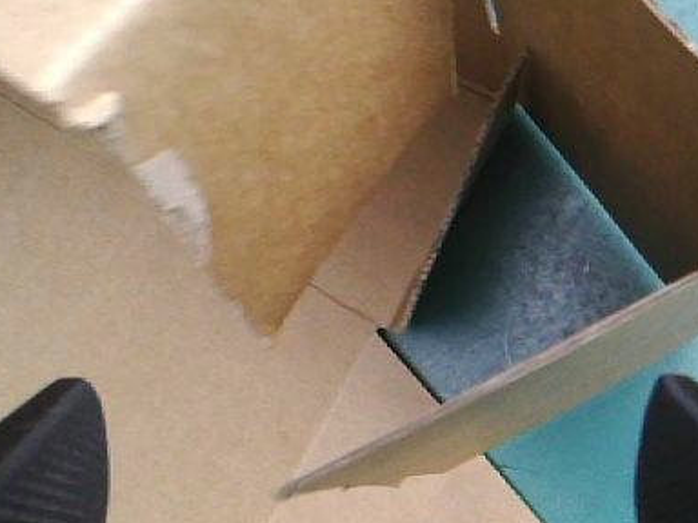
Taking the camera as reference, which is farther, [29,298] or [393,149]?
[29,298]

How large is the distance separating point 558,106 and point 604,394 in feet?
0.34

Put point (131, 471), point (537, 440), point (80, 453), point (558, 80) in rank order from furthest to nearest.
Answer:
point (131, 471), point (537, 440), point (558, 80), point (80, 453)

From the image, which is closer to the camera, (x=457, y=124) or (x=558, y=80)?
(x=558, y=80)

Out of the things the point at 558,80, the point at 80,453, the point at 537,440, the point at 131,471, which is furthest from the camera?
the point at 131,471

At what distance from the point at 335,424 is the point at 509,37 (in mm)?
155

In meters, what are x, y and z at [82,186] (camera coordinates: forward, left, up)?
(0.379, 0.112, 0.032)

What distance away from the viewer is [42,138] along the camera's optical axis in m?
0.39

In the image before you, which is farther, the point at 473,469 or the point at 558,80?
the point at 473,469

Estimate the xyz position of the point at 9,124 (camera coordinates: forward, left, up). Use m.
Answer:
(0.392, 0.148, 0.060)

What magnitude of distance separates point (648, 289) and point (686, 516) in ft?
0.72

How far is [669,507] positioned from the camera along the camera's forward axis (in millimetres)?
112

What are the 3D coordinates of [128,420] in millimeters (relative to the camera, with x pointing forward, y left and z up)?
(360, 87, -62)

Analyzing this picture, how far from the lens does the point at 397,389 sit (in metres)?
0.33

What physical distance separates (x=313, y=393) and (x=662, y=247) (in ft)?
0.45

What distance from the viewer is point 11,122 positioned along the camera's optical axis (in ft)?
1.29

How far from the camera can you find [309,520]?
0.34 meters

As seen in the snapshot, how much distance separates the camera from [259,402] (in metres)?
0.35

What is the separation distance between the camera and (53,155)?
38.4cm

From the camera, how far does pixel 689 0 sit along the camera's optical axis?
0.32m

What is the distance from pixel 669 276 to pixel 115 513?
0.737 feet

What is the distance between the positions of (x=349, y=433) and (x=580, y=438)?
0.270 feet

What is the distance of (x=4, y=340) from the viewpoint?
1.246ft
